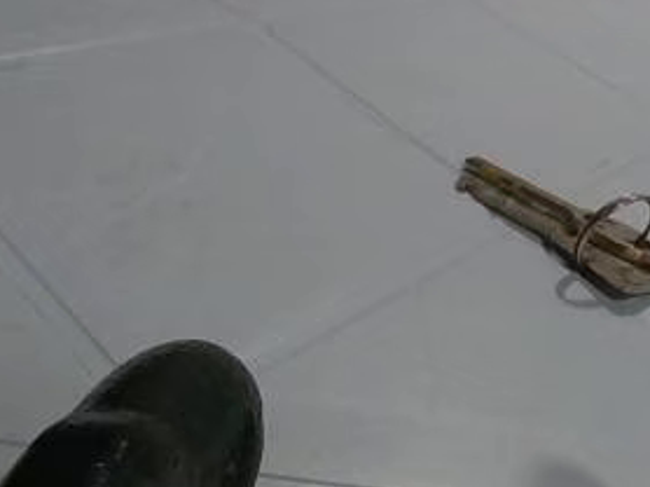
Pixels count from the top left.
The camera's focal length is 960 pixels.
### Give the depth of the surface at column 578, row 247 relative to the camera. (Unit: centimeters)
20.9 centimeters.

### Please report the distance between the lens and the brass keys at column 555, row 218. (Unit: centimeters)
22.2 centimeters.

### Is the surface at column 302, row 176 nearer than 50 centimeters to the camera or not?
Yes.

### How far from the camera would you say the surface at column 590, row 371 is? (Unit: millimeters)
178 millimeters.

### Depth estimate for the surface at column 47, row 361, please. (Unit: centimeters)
15.2 centimeters.

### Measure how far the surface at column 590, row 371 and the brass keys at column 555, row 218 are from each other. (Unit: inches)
2.1 inches.

